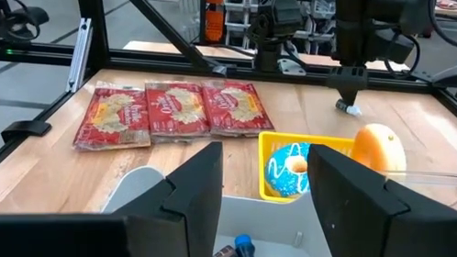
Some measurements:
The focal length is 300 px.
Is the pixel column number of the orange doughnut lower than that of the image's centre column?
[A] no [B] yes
[A] no
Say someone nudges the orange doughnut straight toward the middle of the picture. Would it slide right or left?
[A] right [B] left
[B] left
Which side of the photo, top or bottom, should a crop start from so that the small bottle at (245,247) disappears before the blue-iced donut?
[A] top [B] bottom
[B] bottom
